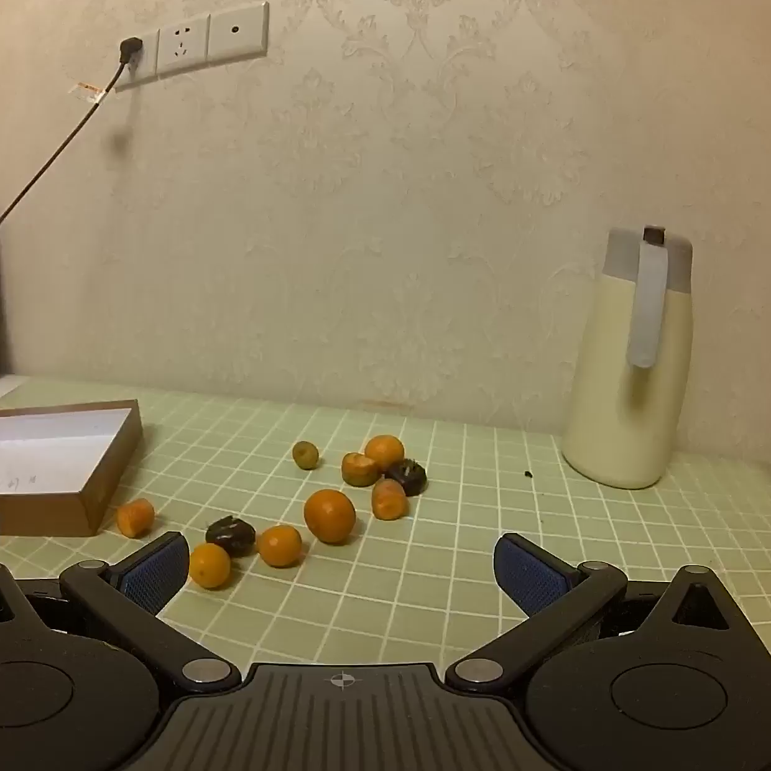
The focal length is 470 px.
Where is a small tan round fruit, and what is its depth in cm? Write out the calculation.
Pixel: (359, 470)
Edges: (341, 469), (378, 469)
Apparent span = 378 - 341 = 37 px
Real span ≈ 3.7 cm
Depth = focal length · real span / apparent span = 470 · 3.7 / 37 = 47.0 cm
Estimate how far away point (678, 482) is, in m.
0.443
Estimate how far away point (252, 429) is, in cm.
55.9
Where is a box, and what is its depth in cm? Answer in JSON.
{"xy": [48, 470], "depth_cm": 45.3}
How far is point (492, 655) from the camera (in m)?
0.061
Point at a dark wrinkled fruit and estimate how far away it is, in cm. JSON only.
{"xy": [234, 535], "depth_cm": 34.6}
